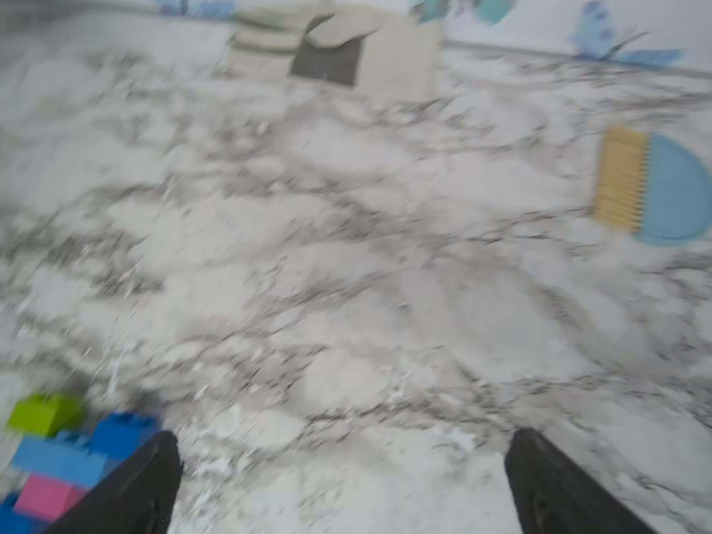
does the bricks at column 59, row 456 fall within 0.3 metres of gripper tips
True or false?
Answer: true
